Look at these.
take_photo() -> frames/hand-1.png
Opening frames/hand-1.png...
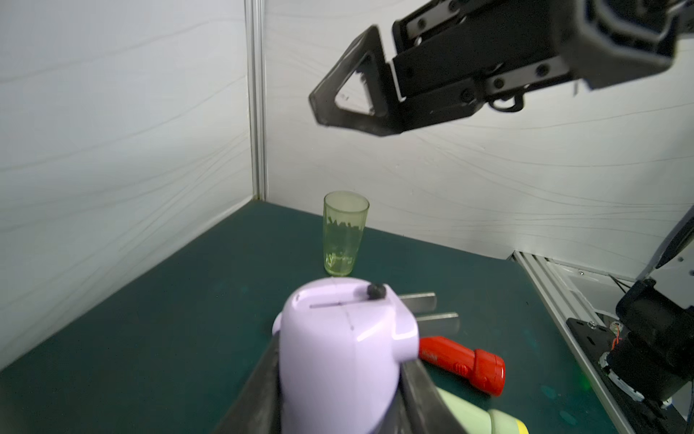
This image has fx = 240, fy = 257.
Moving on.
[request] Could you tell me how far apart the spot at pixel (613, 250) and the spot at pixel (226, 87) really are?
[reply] approx 100.2cm
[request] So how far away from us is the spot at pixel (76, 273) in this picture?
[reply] I'd estimate 35.4cm.
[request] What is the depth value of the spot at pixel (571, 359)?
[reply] It's about 38.9cm away.
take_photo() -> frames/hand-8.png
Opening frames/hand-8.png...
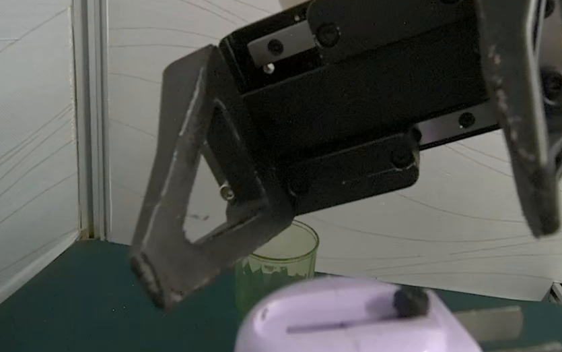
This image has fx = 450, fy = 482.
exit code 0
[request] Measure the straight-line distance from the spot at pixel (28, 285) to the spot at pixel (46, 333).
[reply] Somewhere around 9.0cm.
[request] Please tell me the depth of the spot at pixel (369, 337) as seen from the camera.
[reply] I'd say 7.8cm.
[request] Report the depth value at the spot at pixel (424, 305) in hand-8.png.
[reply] I'd say 8.6cm.
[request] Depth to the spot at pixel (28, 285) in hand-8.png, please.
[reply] Its depth is about 60.5cm.
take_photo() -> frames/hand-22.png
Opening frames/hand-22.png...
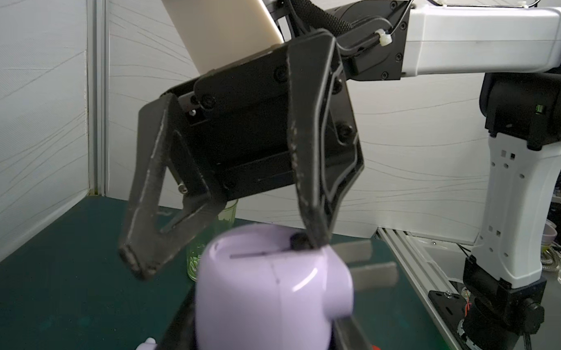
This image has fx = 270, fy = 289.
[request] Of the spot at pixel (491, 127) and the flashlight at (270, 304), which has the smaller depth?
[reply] The closer one is the flashlight at (270, 304).
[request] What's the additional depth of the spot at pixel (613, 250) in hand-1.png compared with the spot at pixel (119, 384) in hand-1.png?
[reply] 32.6cm behind.
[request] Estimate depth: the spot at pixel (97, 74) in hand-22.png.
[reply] I'd estimate 57.5cm.
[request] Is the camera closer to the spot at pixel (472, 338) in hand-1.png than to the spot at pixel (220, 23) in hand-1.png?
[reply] yes
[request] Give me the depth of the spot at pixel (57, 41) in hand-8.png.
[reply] I'd estimate 64.2cm.
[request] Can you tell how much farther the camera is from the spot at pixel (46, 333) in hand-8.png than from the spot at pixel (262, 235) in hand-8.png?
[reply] Roughly 39.1cm.
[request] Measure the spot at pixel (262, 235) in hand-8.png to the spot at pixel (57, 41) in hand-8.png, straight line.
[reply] My estimate is 59.9cm.
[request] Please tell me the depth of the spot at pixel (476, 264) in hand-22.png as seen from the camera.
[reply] The camera is 43.6cm from the spot at pixel (476, 264) in hand-22.png.
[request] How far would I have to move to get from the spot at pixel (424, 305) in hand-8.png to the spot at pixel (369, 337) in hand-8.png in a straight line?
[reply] I get 1.5cm.
